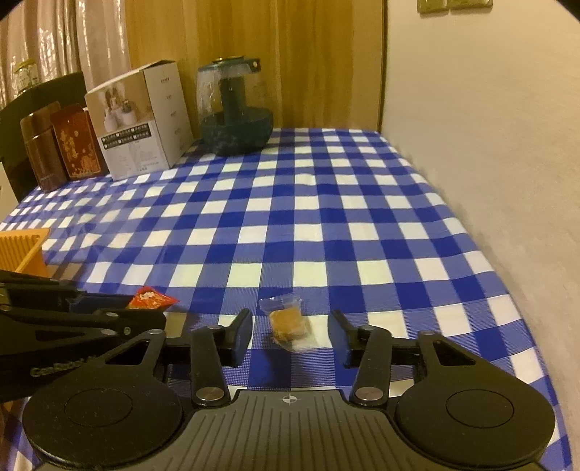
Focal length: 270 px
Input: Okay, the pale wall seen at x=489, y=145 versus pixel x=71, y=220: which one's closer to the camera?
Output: the pale wall seen at x=489, y=145
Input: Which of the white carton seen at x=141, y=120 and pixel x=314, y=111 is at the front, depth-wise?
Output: the white carton seen at x=141, y=120
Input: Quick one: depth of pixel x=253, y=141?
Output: 41.0 cm
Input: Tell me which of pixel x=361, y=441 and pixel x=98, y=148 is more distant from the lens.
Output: pixel x=98, y=148
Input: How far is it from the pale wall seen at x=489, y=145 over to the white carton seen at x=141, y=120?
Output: 46.7 cm
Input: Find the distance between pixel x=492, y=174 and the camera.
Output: 20.3 cm
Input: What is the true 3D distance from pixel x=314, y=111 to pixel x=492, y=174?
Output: 37.7 cm
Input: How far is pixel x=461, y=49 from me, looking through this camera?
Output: 19.4 cm
